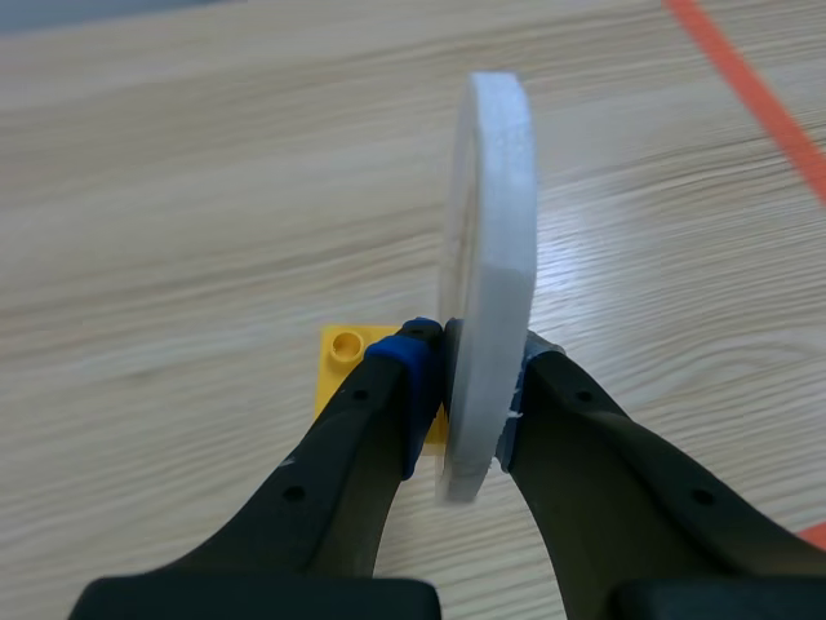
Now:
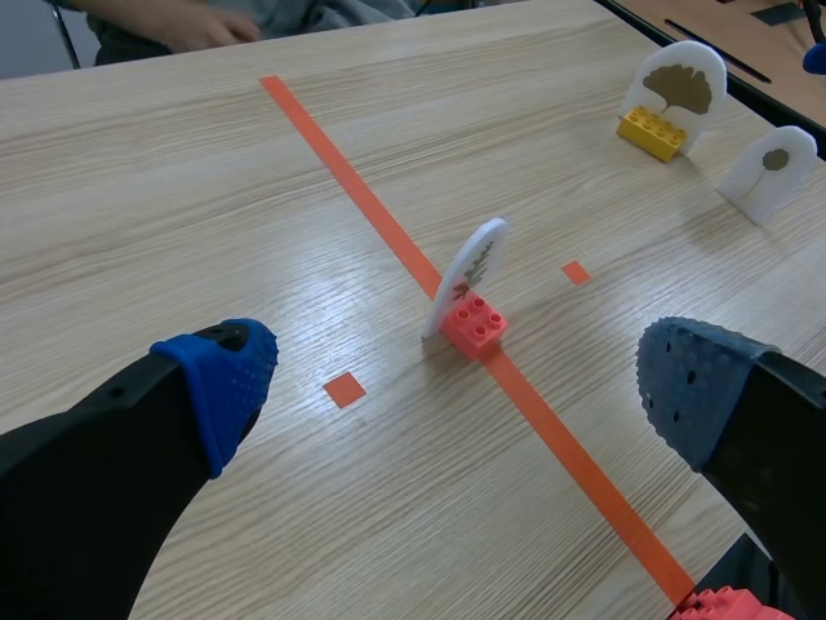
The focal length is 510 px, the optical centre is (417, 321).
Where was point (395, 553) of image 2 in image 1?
out of view
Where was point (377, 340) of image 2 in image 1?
out of view
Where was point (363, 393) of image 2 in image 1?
out of view
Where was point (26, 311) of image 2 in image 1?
[364, 299]
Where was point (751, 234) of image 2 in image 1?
out of view
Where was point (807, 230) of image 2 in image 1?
out of view
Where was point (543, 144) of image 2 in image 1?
out of view
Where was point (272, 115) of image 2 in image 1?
[681, 47]
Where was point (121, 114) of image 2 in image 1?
[481, 30]
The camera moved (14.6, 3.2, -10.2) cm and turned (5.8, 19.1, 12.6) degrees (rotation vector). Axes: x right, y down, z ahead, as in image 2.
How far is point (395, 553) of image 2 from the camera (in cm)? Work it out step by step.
Match in image 1: out of view, so can't triangulate
Depth ≈ 27.2 cm
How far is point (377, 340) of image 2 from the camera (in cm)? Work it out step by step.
Match in image 1: out of view, so can't triangulate
Depth ≈ 34.5 cm
